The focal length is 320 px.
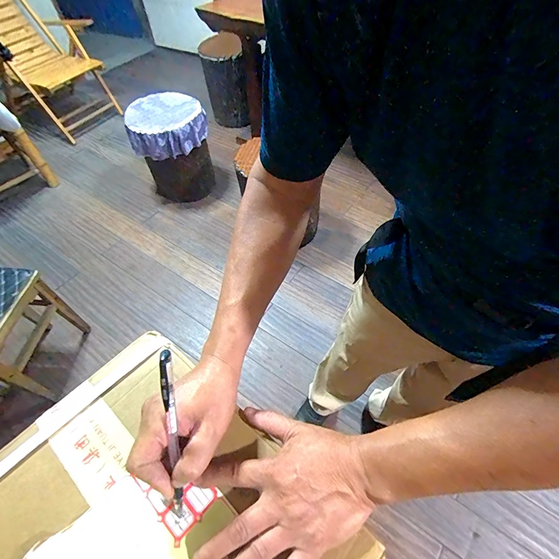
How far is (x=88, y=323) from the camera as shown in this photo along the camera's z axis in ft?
4.649

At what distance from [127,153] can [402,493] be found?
249.4cm

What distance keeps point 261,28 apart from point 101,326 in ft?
5.532

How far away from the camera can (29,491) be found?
31.4 centimetres

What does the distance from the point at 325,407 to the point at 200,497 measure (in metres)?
0.860

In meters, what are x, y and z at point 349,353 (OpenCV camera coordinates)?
(0.160, 0.169, 0.735)

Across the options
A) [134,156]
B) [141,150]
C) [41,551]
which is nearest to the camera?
[41,551]

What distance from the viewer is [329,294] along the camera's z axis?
1519mm

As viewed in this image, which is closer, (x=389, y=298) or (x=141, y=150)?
(x=389, y=298)

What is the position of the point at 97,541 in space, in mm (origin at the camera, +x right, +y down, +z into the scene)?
(-161, 231, 285)

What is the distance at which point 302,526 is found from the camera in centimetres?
26.7

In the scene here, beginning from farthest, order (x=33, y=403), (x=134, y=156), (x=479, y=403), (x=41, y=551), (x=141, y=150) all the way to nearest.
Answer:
(x=134, y=156) → (x=141, y=150) → (x=33, y=403) → (x=41, y=551) → (x=479, y=403)

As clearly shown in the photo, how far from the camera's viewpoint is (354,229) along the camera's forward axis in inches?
69.29

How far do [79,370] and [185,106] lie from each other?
131.0 cm

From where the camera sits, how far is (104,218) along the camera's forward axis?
188.9cm

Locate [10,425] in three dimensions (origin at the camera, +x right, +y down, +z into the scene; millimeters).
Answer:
(-993, 539, 1193)

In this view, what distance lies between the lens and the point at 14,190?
1.930 metres

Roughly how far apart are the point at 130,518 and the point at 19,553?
96mm

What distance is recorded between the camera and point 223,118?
231.1 centimetres

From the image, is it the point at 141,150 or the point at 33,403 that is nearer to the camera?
the point at 33,403

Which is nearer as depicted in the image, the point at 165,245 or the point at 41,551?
the point at 41,551

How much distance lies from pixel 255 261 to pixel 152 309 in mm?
1279

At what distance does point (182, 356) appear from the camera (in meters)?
0.401
